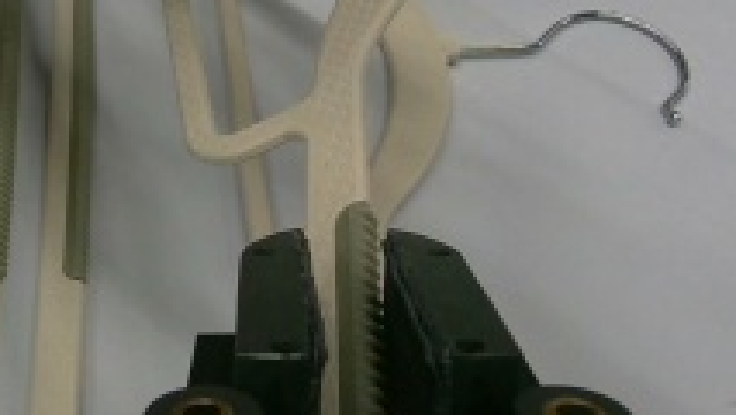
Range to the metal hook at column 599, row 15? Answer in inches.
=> It's roughly 10.9 inches from the lens.
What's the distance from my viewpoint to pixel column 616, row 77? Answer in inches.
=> 10.2 inches, roughly.
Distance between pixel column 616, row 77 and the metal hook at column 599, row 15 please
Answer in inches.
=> Approximately 1.2 inches.
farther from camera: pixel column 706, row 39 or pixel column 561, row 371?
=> It would be pixel column 706, row 39.
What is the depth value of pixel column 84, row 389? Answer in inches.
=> 6.7 inches, roughly.
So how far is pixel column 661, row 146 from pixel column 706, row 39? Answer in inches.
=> About 2.3 inches.
